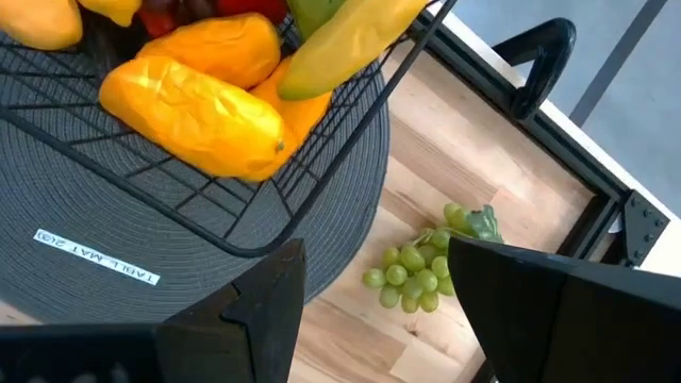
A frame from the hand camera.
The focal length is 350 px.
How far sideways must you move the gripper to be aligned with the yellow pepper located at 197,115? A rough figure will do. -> 0.10 m left.
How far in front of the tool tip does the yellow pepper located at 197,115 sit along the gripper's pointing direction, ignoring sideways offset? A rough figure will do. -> Approx. 0.11 m.
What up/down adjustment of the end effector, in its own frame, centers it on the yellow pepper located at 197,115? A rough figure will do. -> 0.03 m up.
